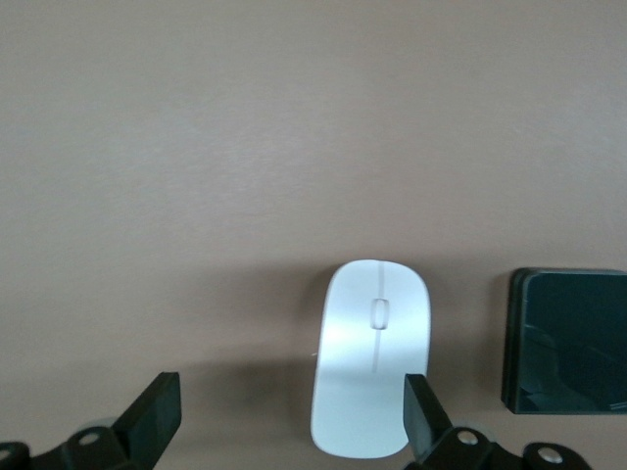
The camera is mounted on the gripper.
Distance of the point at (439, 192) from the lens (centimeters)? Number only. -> 22.4
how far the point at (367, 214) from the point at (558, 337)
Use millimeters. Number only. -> 136
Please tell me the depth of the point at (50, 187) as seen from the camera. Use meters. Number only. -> 0.208
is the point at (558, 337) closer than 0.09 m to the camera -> no
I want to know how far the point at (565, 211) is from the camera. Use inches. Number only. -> 9.1
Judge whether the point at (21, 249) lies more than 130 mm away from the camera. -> yes
